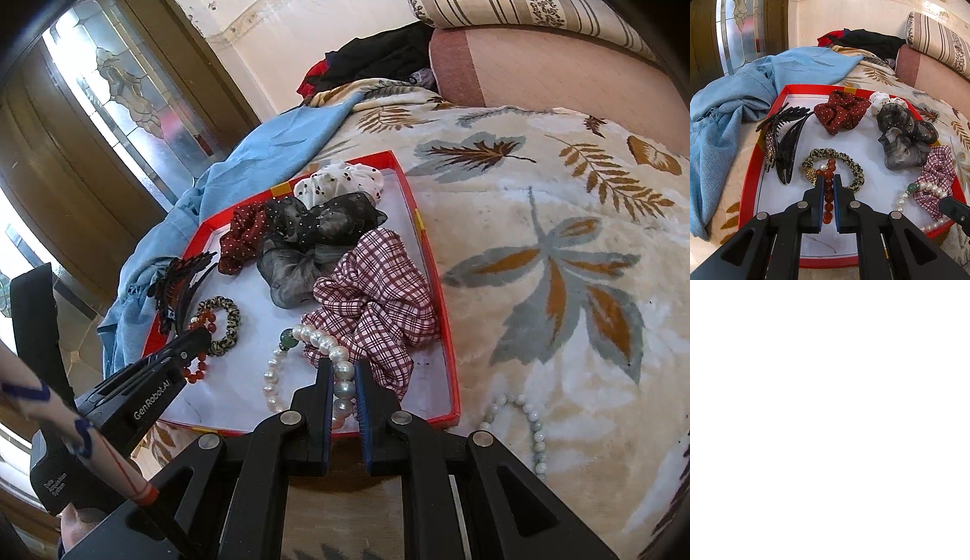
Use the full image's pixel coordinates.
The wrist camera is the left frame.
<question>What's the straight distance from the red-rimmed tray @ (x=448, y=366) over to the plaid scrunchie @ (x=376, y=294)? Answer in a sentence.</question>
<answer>The red-rimmed tray @ (x=448, y=366) and the plaid scrunchie @ (x=376, y=294) are 5 cm apart.</answer>
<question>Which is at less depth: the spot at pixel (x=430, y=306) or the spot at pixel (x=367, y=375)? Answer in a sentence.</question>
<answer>Between the spot at pixel (x=430, y=306) and the spot at pixel (x=367, y=375), the lens is nearest to the spot at pixel (x=367, y=375).</answer>
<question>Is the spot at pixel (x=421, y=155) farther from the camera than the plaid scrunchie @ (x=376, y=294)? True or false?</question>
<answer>true</answer>
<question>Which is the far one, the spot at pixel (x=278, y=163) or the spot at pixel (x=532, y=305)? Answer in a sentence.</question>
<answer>Between the spot at pixel (x=278, y=163) and the spot at pixel (x=532, y=305), the object deeper in the scene is the spot at pixel (x=278, y=163).</answer>
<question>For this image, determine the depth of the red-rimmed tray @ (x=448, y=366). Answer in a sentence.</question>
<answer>From the lens, the red-rimmed tray @ (x=448, y=366) is about 11 cm away.</answer>
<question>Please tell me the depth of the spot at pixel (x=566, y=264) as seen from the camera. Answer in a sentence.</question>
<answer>From the lens, the spot at pixel (x=566, y=264) is about 13 cm away.</answer>
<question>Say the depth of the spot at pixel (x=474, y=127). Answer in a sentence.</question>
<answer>Seen from the camera, the spot at pixel (x=474, y=127) lies at a depth of 29 cm.</answer>
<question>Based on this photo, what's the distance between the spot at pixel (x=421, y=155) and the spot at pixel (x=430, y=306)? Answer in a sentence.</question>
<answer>The vector from the spot at pixel (x=421, y=155) to the spot at pixel (x=430, y=306) has a length of 24 cm.</answer>
